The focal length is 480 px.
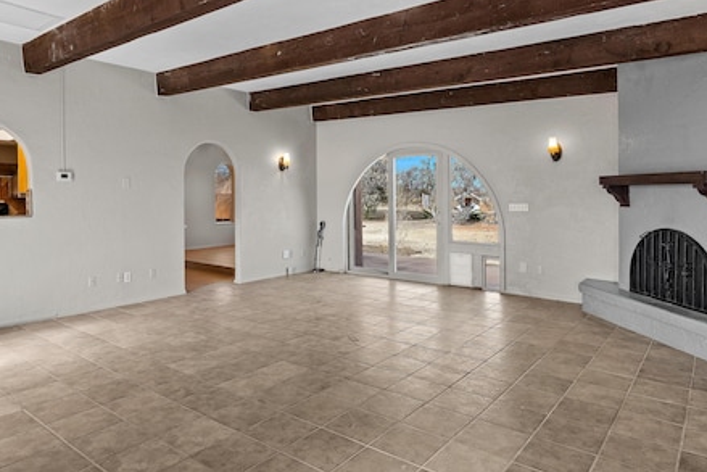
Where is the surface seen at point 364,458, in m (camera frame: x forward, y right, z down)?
(2.82, 0.06, 1.24)

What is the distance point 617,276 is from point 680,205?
5.05ft

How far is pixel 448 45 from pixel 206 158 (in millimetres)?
7842

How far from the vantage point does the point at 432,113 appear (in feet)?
25.2

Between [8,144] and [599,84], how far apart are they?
10873 mm

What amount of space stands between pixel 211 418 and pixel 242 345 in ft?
5.02

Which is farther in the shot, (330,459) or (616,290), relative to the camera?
(616,290)

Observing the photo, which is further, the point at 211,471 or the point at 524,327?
the point at 524,327

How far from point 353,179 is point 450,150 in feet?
6.40

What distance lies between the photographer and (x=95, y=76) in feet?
18.8

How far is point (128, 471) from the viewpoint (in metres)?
2.64

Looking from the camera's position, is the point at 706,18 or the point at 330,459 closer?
the point at 330,459

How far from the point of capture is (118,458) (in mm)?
2768

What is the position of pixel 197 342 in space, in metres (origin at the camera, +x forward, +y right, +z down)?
(4.86, -1.57, 1.05)

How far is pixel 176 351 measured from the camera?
4.56 m

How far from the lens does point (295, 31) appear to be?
465 centimetres

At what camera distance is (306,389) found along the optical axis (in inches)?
148

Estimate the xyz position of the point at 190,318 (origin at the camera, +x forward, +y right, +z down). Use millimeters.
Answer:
(5775, -1950, 967)

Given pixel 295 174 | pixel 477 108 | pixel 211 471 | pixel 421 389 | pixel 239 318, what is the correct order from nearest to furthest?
pixel 211 471 < pixel 421 389 < pixel 239 318 < pixel 477 108 < pixel 295 174

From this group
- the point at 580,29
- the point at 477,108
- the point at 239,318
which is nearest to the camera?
the point at 580,29

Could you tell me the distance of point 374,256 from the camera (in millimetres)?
9249

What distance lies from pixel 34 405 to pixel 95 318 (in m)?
2.46

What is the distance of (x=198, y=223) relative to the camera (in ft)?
37.5
